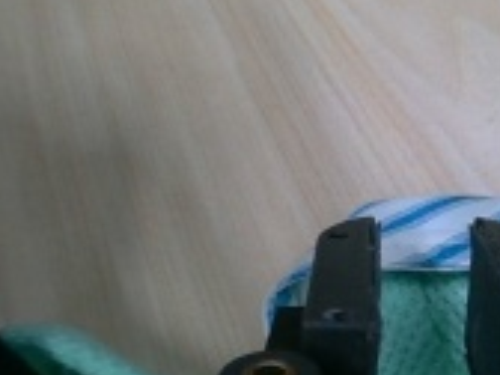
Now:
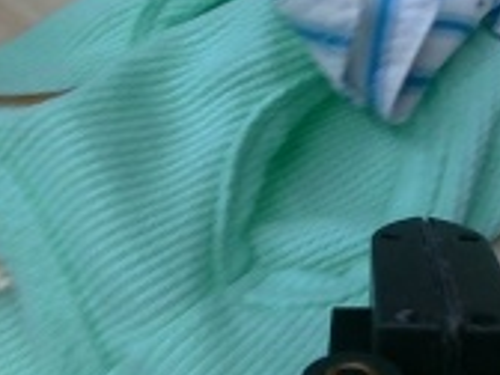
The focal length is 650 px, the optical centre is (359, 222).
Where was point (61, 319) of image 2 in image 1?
out of view
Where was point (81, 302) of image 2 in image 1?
out of view
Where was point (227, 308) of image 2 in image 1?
out of view
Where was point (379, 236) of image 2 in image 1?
on the gripper
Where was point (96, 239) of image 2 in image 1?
out of view
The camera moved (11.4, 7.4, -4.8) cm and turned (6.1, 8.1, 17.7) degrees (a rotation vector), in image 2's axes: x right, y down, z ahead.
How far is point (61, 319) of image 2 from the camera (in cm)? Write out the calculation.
Same point in image 1: out of view, so can't triangulate
Depth ≈ 12.3 cm
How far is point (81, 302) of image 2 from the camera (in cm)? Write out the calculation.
Same point in image 1: out of view, so can't triangulate
Depth ≈ 12.3 cm
